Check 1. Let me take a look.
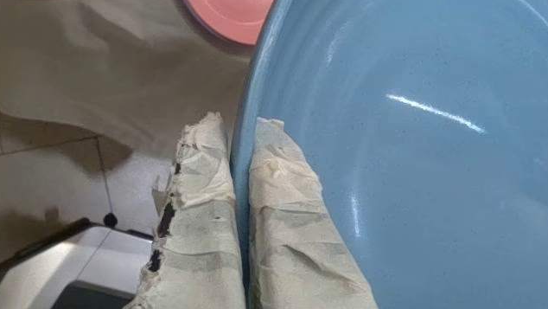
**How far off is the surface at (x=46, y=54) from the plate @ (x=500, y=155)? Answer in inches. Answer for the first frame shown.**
22.0

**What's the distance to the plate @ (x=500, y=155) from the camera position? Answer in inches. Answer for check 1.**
7.2

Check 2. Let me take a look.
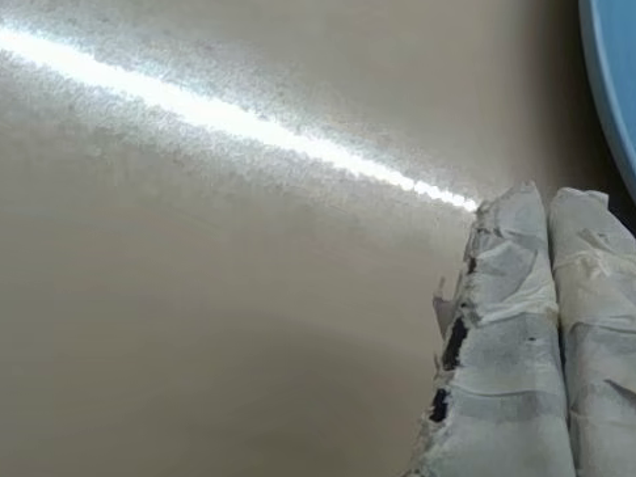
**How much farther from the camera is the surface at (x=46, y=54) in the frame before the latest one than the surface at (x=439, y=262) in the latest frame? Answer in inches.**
16.8

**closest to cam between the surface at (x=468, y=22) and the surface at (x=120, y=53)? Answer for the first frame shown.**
surface at (x=468, y=22)

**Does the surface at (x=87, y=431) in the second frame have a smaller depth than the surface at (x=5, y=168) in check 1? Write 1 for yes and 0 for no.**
1

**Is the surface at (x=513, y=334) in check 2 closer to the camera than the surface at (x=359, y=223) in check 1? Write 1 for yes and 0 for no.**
1

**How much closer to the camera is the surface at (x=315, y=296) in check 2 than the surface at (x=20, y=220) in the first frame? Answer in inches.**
30.8

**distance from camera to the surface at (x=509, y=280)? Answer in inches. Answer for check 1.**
7.2

